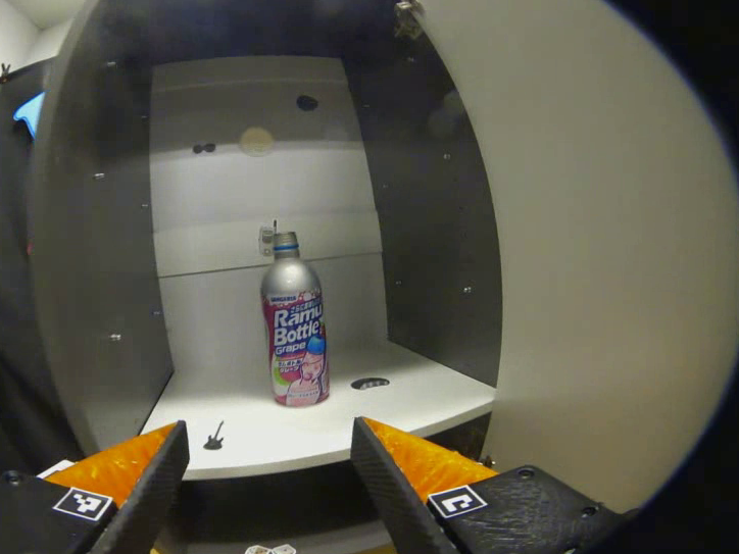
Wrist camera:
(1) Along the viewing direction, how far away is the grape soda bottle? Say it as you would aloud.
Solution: twelve inches
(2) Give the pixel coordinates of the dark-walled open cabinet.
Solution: 96,269
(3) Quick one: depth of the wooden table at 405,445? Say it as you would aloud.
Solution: not visible
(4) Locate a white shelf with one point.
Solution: 258,438
